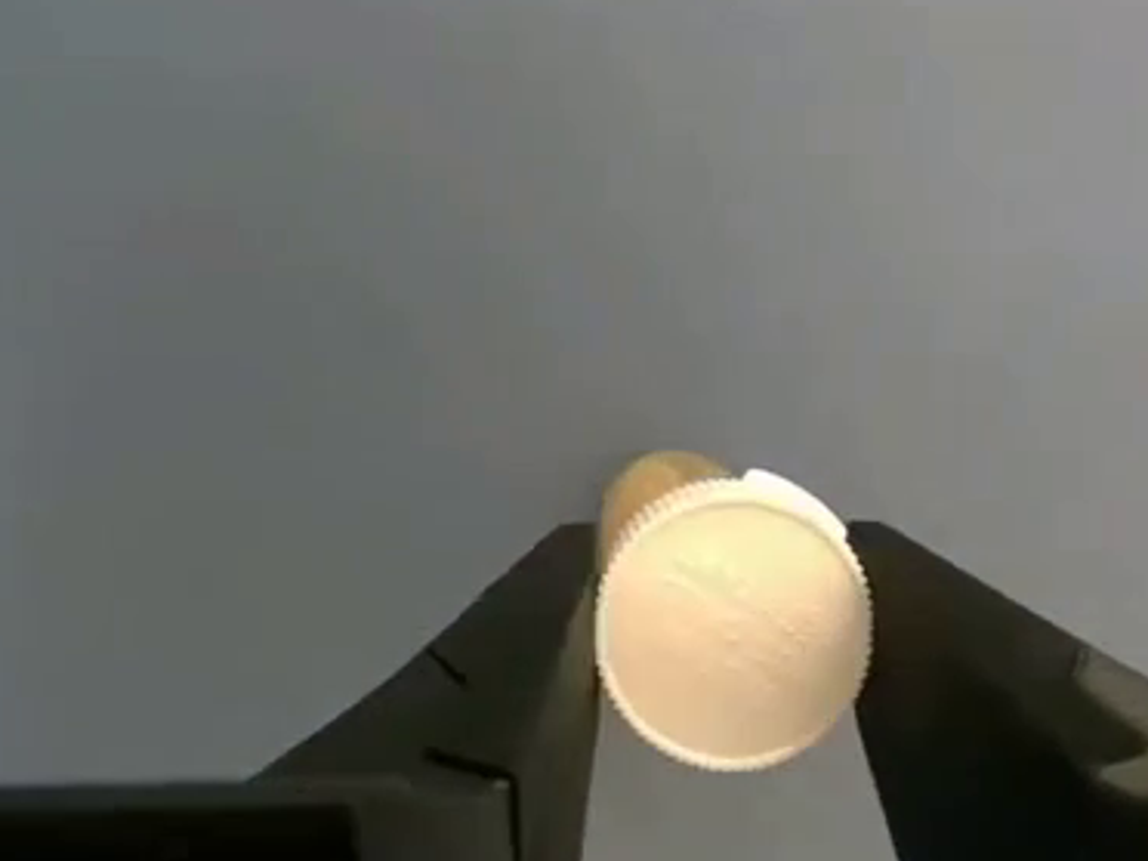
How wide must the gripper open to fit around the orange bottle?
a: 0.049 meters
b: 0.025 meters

b

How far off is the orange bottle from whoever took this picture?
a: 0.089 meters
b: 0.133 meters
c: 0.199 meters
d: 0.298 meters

a

